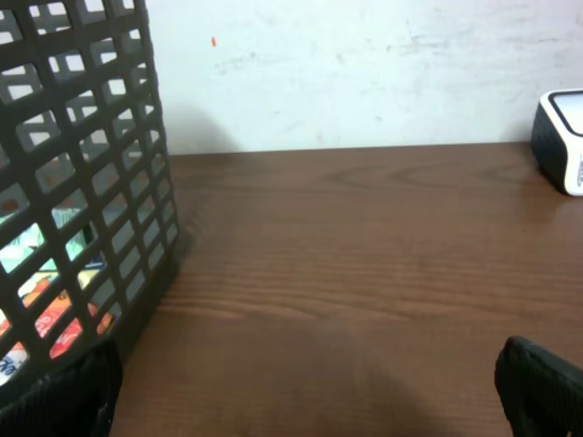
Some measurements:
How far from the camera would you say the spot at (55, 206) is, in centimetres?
Approximately 21.8 cm.
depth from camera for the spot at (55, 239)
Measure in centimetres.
Estimated at 21.5 cm.
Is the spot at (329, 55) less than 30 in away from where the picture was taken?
Yes
